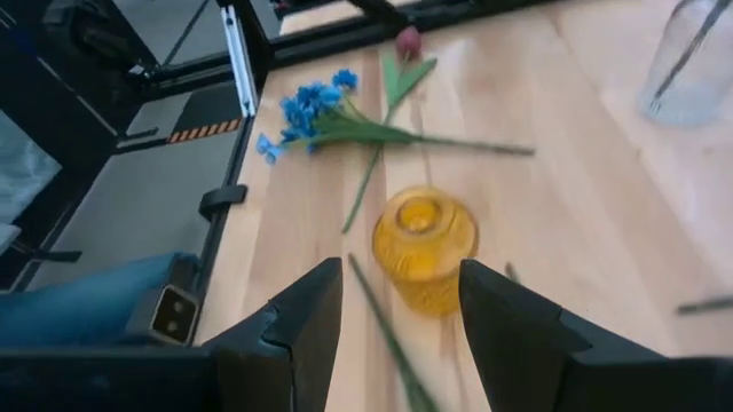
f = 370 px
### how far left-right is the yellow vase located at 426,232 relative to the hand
0.025 m to the right

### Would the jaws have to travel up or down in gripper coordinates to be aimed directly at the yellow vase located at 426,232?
down

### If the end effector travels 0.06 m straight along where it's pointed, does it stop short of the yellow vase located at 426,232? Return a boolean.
true

